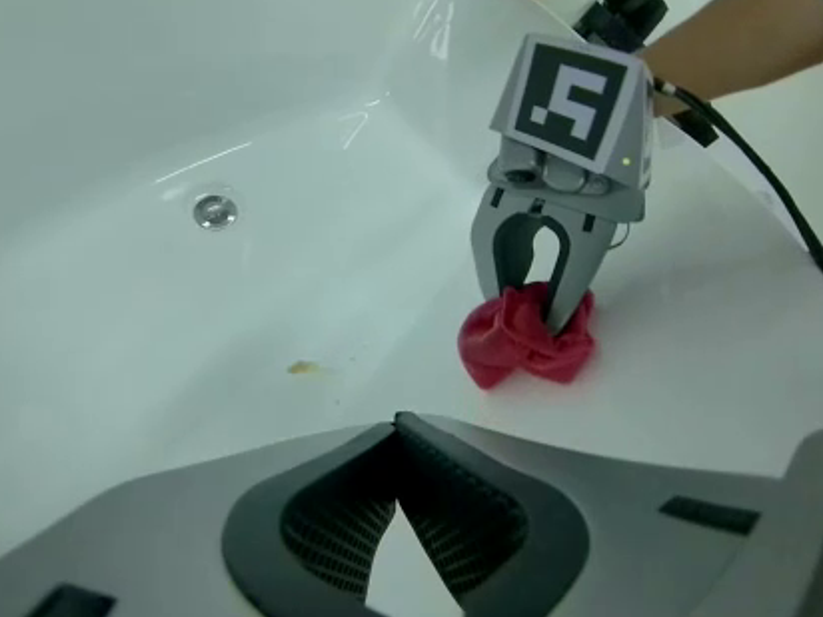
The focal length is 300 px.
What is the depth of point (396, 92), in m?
0.675
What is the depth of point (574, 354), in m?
0.182
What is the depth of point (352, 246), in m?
0.487
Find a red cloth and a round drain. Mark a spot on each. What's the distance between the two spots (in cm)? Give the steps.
Red cloth: at (504, 336), depth ≈ 19.7 cm
Round drain: at (212, 212), depth ≈ 42.5 cm
Difference in the image plane ≈ 37.9 cm
Depth difference = 42.5 - 19.7 = 22.8 cm
Total distance = √(difference in the image plane² + depth difference²) = √(37.9² + 22.8²) = 44.2 cm
